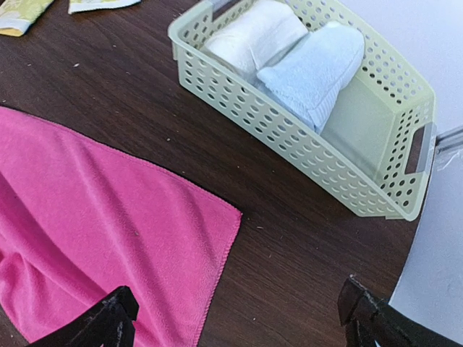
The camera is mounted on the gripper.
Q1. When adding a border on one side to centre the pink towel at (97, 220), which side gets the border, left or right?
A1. left

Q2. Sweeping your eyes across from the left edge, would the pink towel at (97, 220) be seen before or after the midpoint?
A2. before

